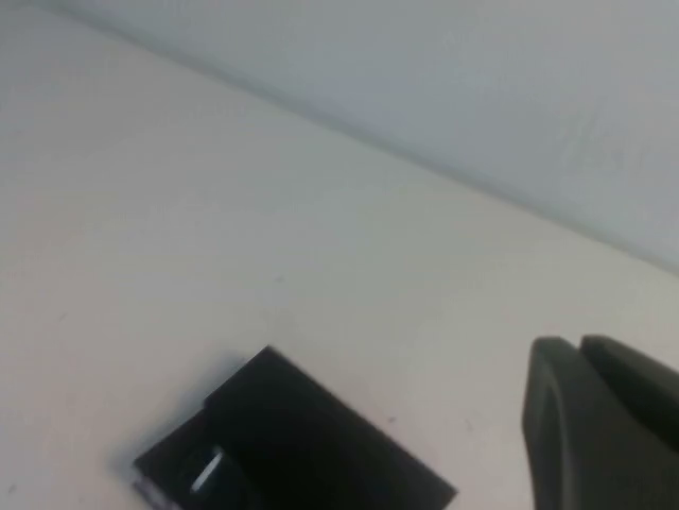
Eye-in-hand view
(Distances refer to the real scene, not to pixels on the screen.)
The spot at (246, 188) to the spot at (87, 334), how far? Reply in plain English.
approx 25.2 centimetres

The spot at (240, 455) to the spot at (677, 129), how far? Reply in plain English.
approx 47.8 centimetres

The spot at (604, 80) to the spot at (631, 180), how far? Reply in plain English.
approx 10.6 centimetres

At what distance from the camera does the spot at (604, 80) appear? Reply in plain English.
It's roughly 59.9 centimetres from the lens.

